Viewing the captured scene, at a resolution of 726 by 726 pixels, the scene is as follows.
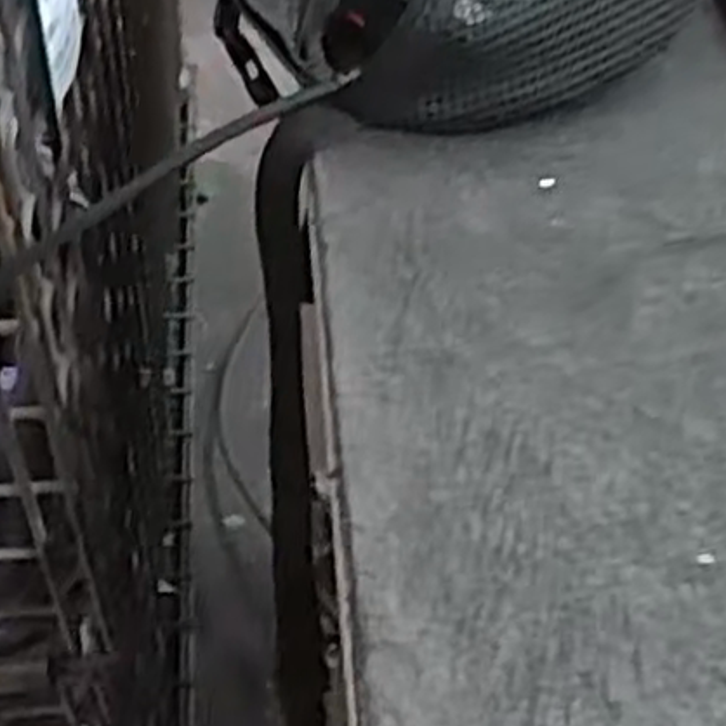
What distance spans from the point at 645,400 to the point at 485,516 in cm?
6.4

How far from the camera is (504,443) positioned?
35.9cm

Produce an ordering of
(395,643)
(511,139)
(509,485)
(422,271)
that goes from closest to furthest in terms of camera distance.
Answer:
(395,643) < (509,485) < (422,271) < (511,139)

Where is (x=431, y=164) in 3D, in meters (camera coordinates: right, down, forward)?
(0.023, -0.067, 0.430)

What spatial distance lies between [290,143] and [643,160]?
0.386ft

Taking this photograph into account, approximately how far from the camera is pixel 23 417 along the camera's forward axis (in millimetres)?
497

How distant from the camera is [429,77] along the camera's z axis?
0.423 metres

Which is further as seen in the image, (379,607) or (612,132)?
(612,132)

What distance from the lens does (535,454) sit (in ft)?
1.175

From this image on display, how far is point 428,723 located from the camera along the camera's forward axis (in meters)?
0.307

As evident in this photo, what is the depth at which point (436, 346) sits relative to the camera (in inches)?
15.03

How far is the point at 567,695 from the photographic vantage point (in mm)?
314

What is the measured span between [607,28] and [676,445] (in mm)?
160

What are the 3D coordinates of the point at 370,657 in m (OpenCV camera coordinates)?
(0.002, 0.071, 0.316)

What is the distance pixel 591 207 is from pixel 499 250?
39 mm

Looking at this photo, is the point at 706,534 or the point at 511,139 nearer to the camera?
the point at 706,534

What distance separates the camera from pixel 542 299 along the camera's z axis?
0.394m

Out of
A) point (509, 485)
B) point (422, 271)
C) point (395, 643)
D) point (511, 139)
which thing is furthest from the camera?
point (511, 139)

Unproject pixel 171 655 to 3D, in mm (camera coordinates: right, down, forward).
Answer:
(-157, 239, 1049)

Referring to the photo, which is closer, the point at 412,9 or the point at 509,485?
the point at 509,485

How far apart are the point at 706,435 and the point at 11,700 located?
0.433 metres

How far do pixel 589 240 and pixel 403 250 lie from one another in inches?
2.34

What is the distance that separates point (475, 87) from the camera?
1.402ft
